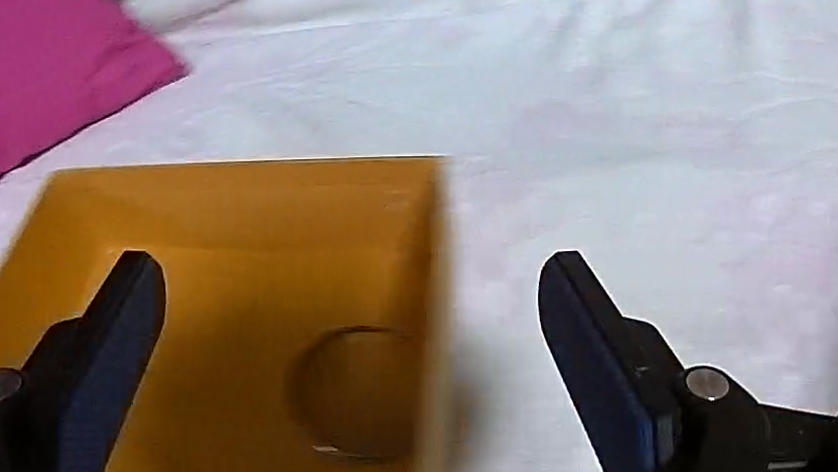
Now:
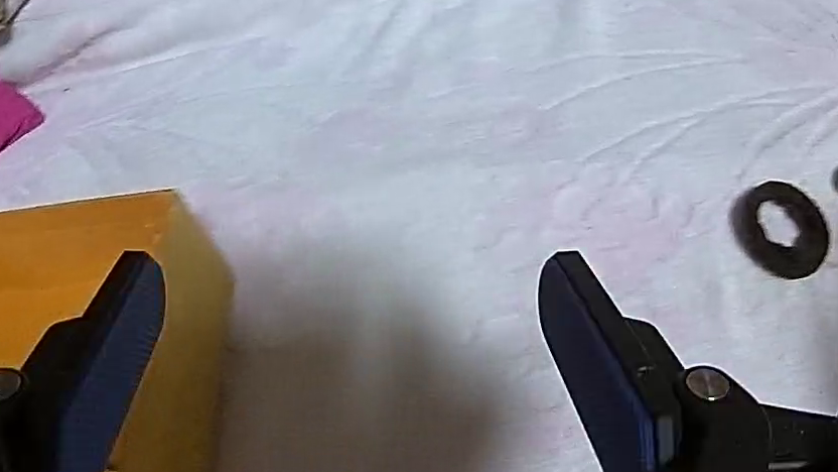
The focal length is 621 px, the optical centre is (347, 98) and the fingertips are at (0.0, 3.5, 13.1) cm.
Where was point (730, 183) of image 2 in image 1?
out of view
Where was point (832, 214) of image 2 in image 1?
out of view
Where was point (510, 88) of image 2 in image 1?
[700, 97]
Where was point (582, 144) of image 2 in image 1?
[773, 157]
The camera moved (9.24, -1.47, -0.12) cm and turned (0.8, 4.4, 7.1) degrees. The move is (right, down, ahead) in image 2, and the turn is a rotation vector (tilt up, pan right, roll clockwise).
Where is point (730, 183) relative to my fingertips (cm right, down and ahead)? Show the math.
Same point in image 1: out of view, so can't triangulate
Depth by eye ≈ 24.9 cm
Right of the camera ≈ 18.0 cm
Down from the camera ≈ 4.0 cm
Offset = (right, down, depth) - fingertips = (18.0, 4.0, 24.9) - (0.0, 3.5, 13.1) = (18.0, 0.5, 11.8) cm
Is that point where the fingertips would close? no
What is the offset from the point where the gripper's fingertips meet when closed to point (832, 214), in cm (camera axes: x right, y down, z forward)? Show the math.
Same point in image 1: out of view, so can't triangulate
Depth by eye ≈ 21.5 cm
Right of the camera ≈ 22.1 cm
Down from the camera ≈ 5.3 cm
Offset = (right, down, depth) - fingertips = (22.1, 5.3, 21.5) - (0.0, 3.5, 13.1) = (22.1, 1.8, 8.4) cm
Is that point where the fingertips would close? no
